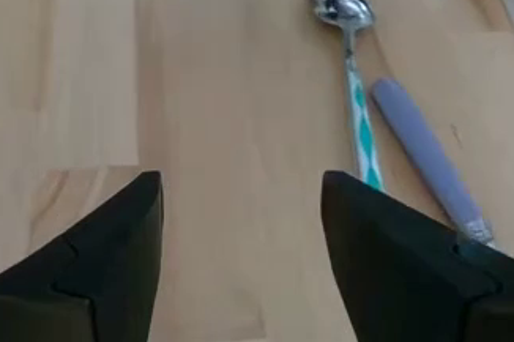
Centering the tool tip on the purple-handled spoon near <426, 171> calls for a sideways translation of 9.3 cm to the right.
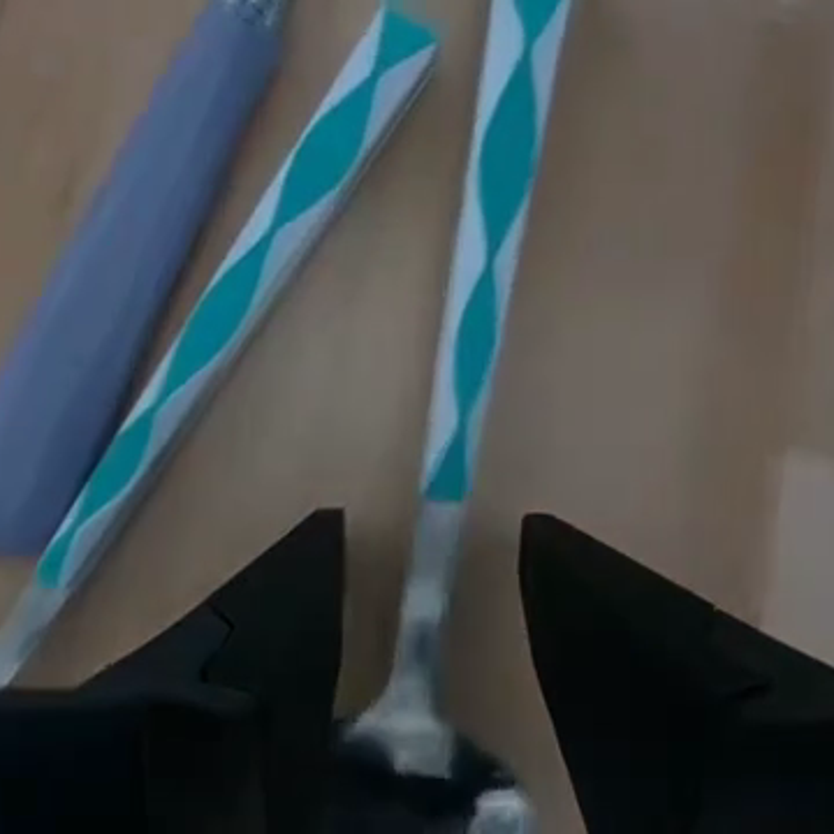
Centering the tool tip on the purple handle near <105, 302> calls for a sideways translation of 4.9 cm to the left.
